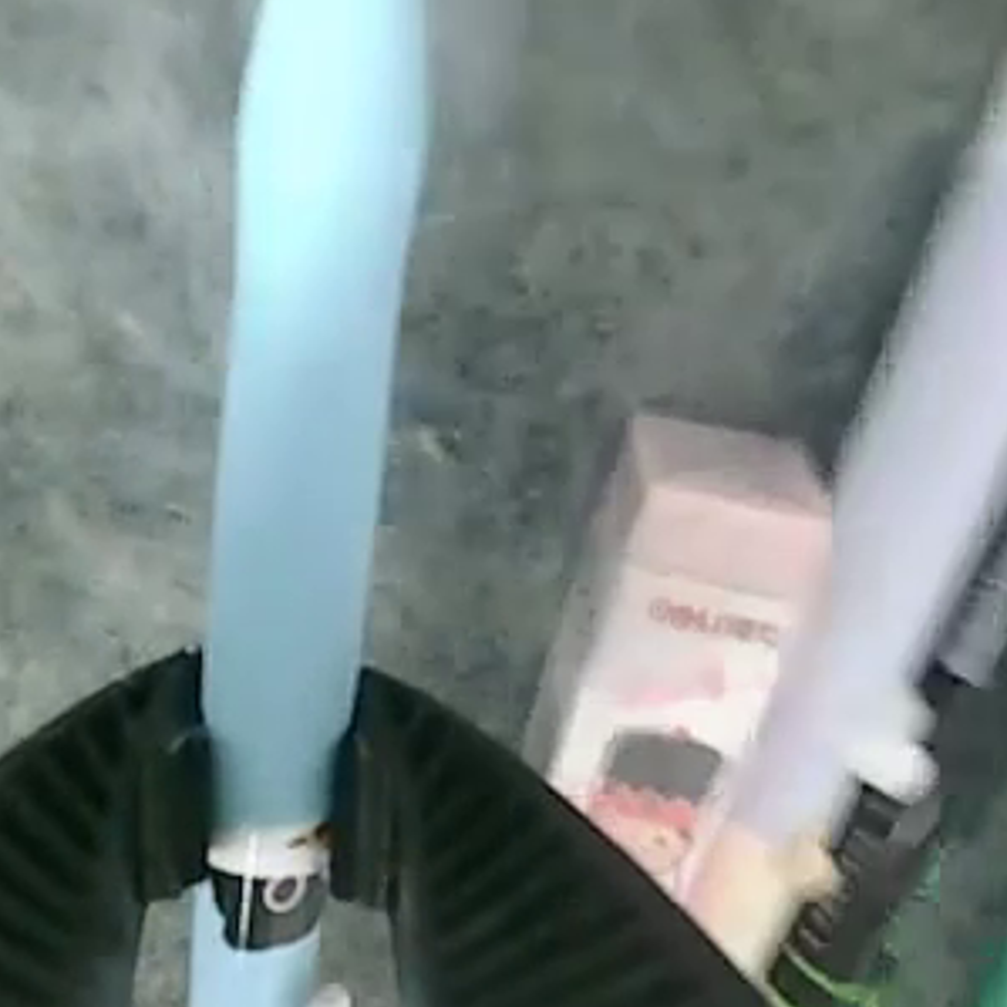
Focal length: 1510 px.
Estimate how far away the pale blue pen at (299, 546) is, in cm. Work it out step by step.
Actual span ≈ 1.2 cm
Edges: (209, 541), (371, 551)
Span in pixels = sqrt((371 - 209)^2 + (551 - 541)^2) = 162 px
Depth = focal length * actual span / span in pixels = 1510 * 1.2 / 162 = 11.2 cm
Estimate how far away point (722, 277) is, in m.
0.131
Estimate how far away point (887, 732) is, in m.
0.134
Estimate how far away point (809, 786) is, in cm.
13.5
